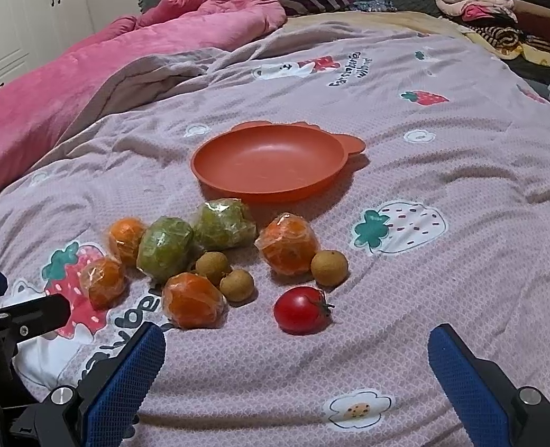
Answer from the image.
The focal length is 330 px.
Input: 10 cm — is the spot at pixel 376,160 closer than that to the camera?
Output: no
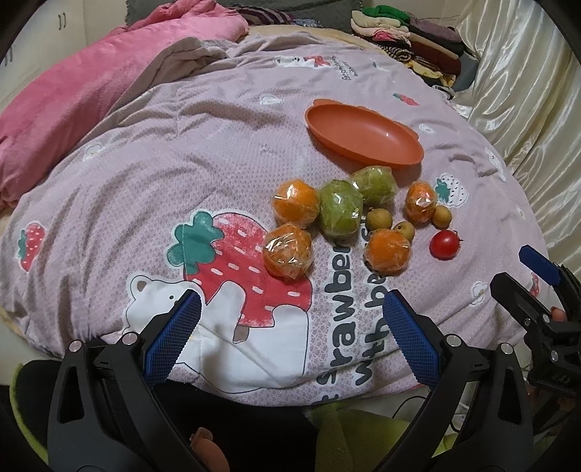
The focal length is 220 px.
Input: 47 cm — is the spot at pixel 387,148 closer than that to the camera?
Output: yes
